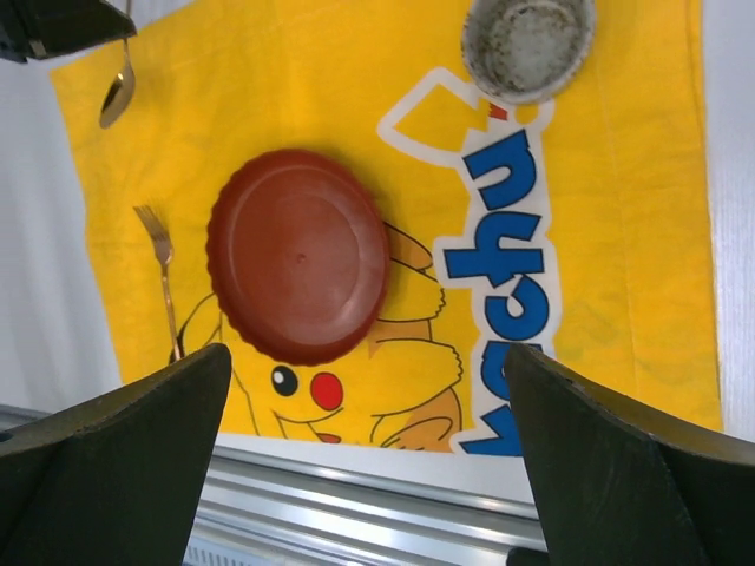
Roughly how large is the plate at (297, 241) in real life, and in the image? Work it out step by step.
Real span ≈ 17.5 cm
Edges: (297, 149), (297, 363)
Span in the image = 363 - 149 = 214 px
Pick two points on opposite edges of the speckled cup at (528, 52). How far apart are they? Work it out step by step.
Real span ≈ 6.8 cm
Edges: (463, 52), (588, 52)
Span in the image = 588 - 463 = 125 px
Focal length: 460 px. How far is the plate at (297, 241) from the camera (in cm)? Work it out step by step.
Distance from the camera = focal length · real span / span in the image = 460 · 17.5 / 214 = 37.6 cm
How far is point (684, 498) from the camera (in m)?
0.065
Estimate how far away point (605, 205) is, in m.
0.287
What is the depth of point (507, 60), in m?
0.292
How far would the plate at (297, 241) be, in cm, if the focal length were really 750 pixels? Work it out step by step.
Distance from the camera = focal length · real span / span in the image = 750 · 17.5 / 214 = 61.3 cm
